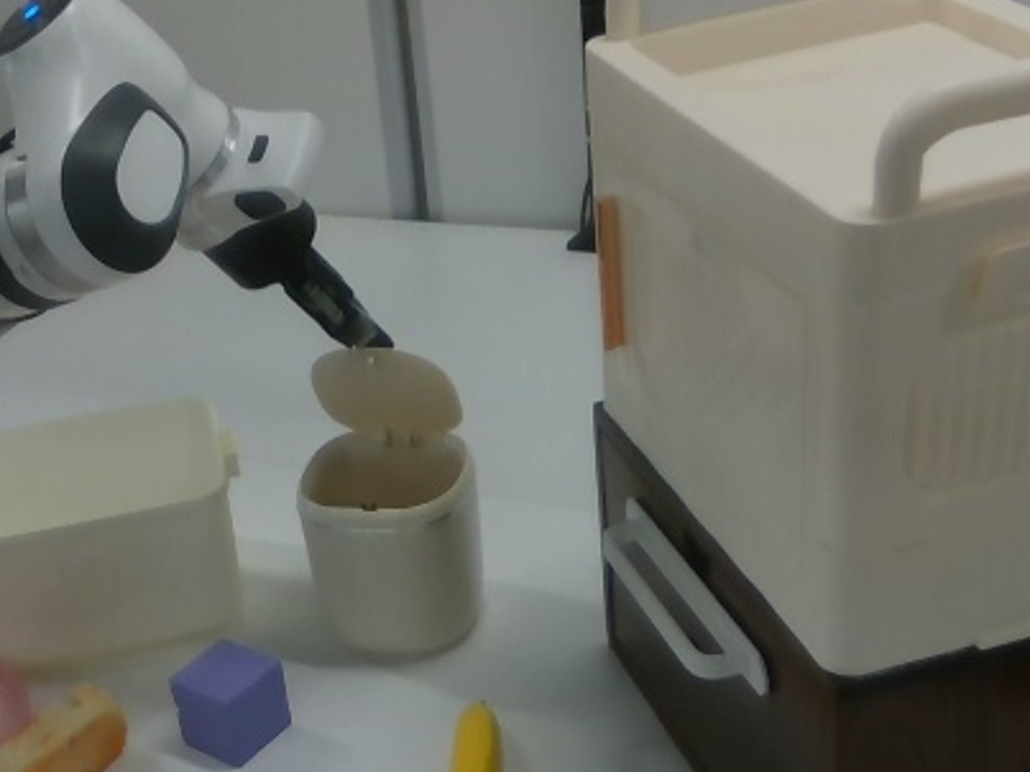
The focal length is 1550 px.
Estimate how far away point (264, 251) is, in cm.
103.7
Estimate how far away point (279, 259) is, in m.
1.044
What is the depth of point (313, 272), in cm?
106.0
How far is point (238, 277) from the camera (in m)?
1.058
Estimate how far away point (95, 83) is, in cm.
91.0
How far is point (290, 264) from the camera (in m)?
1.049
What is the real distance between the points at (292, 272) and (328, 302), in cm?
3.2
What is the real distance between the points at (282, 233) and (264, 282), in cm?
3.8
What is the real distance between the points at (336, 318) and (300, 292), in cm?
3.0
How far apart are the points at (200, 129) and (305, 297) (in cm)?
14.3
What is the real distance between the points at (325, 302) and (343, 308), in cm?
1.4
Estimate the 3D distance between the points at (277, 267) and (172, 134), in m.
0.143
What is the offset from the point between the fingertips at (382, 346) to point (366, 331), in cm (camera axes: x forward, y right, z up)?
-2.8, -1.1, 0.7
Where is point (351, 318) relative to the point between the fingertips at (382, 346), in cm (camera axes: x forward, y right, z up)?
-9.6, -2.2, 0.6
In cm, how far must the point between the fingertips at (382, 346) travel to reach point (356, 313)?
9.9
